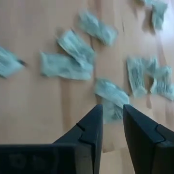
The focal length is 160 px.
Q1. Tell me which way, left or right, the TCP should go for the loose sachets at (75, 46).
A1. Easy: left.

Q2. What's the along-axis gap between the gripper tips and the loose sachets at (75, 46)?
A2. Close to 100 mm.

